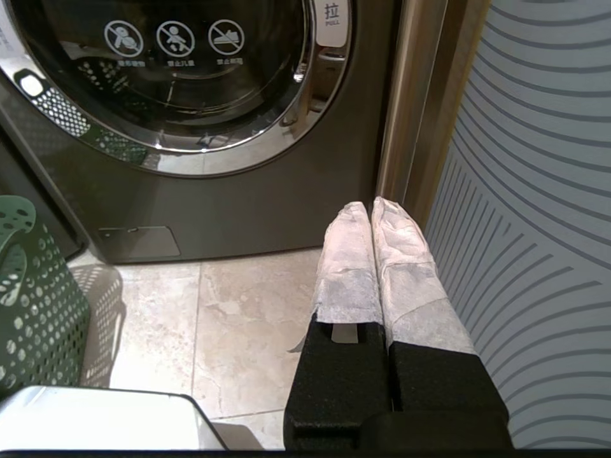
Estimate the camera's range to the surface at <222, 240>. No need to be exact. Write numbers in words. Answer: Nine hundred ninety-seven millimetres.
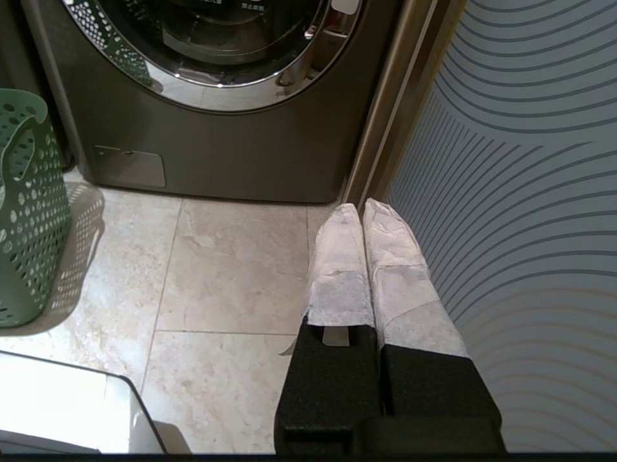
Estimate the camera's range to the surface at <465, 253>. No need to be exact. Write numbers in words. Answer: Three hundred ninety-three millimetres.
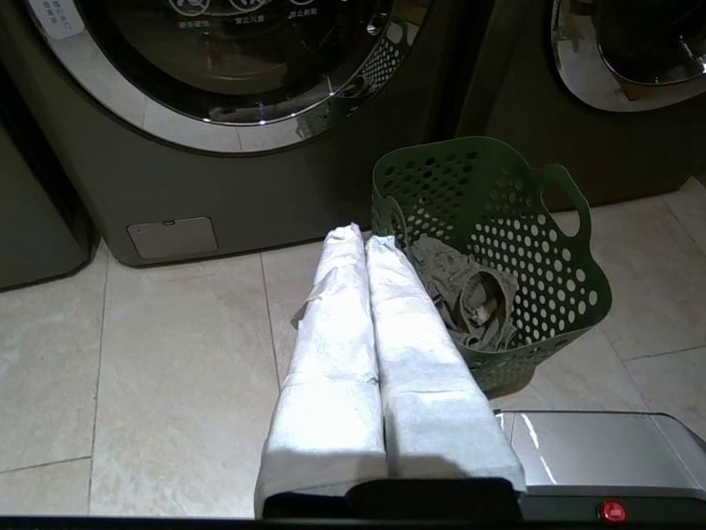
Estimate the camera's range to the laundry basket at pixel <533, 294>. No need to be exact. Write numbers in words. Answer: Eight hundred sixty-two millimetres.
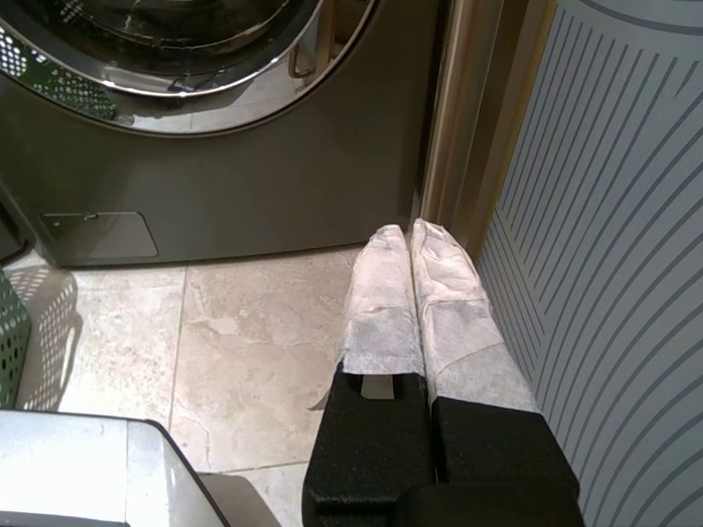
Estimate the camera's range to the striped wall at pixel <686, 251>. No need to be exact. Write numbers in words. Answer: One hundred ninety-eight millimetres.
